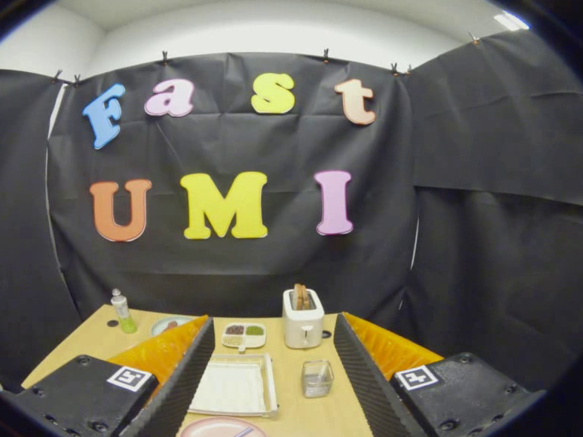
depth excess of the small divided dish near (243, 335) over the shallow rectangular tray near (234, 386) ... 26.3 centimetres
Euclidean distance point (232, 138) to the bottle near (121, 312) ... 88.8 centimetres
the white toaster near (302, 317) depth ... 67.1 centimetres
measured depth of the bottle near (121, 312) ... 61.3 centimetres
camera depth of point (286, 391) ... 46.9 centimetres
